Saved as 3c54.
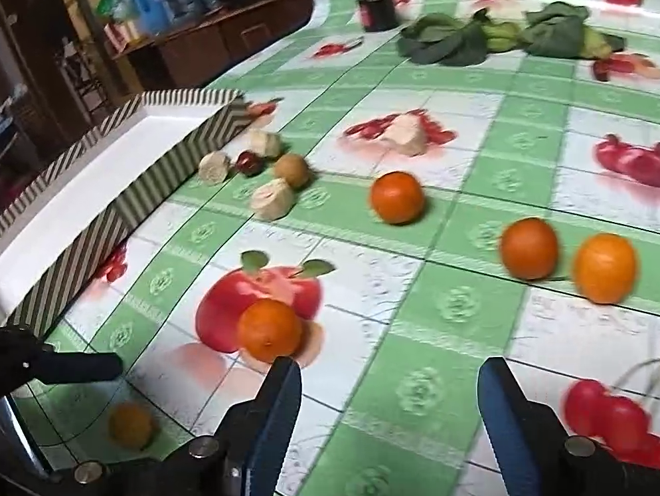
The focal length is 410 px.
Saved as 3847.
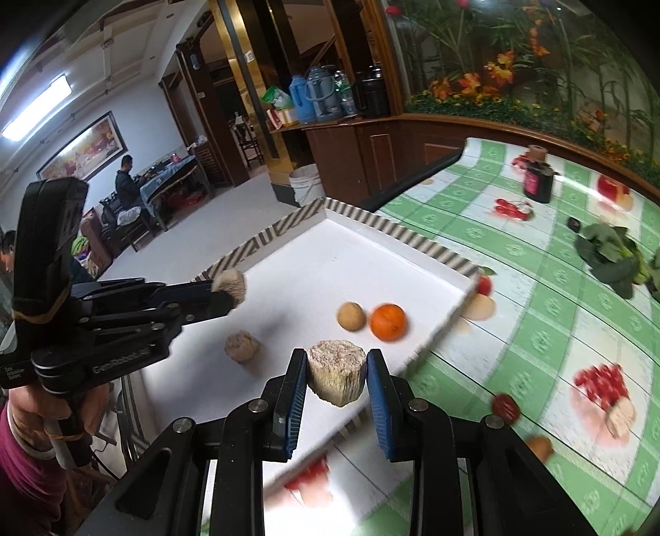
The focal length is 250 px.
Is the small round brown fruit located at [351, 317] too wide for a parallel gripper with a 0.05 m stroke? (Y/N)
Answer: N.
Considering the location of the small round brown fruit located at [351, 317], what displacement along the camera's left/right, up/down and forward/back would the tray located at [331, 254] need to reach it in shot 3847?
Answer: 0.018 m right, 0.066 m down, 0.086 m back.
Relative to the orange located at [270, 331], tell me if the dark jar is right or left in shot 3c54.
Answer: Right.
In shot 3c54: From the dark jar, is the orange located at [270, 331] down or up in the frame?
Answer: Down.
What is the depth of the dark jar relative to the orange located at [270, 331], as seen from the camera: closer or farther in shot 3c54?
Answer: Farther.
